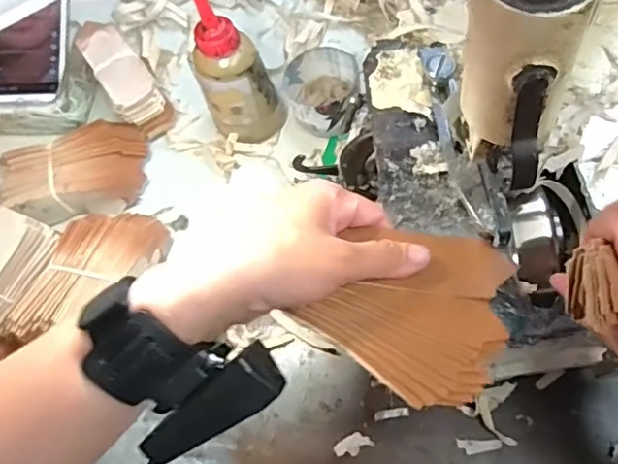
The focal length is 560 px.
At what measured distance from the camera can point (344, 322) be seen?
289mm

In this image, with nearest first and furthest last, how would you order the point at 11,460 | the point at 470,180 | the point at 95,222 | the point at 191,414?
the point at 11,460
the point at 191,414
the point at 470,180
the point at 95,222

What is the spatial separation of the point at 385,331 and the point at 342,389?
0.569 ft

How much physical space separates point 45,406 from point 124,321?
45 mm

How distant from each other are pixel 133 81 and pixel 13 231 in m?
0.16

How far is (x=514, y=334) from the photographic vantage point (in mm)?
337

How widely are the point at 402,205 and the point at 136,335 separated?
16.8 cm

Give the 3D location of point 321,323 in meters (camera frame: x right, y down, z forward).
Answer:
(0.008, 0.046, 0.289)

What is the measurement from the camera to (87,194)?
527mm

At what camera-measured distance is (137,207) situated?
544 millimetres

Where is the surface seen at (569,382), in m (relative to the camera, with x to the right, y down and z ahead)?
(0.203, 0.118, 0.411)

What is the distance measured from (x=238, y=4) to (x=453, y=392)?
0.50 m

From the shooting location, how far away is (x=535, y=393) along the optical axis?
0.41 m

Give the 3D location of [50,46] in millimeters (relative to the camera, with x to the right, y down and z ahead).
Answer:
(-234, -175, 570)

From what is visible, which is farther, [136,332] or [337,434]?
[337,434]

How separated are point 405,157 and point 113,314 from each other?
198mm

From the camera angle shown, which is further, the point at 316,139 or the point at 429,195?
the point at 316,139

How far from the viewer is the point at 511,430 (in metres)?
0.41

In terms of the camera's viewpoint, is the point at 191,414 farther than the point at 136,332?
Yes

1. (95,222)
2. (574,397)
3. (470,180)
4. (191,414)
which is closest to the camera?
(191,414)

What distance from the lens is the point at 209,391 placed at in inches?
11.39

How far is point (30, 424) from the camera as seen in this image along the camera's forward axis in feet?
0.85

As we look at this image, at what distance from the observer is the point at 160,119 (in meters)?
0.55
